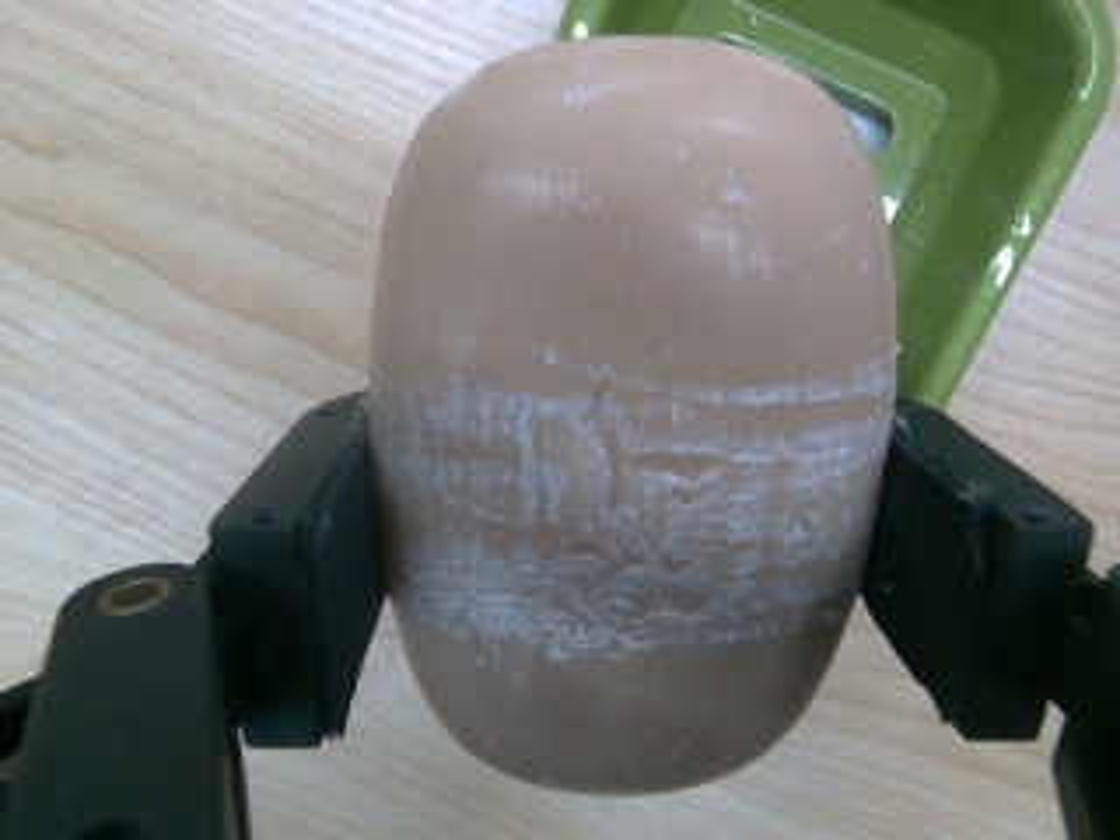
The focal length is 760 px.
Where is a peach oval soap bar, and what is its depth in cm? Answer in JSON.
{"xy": [631, 351], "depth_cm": 6.7}
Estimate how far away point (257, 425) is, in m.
0.185
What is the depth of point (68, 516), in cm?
19.3
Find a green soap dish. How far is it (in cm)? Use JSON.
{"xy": [967, 82], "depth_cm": 14.7}
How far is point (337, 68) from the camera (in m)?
0.167
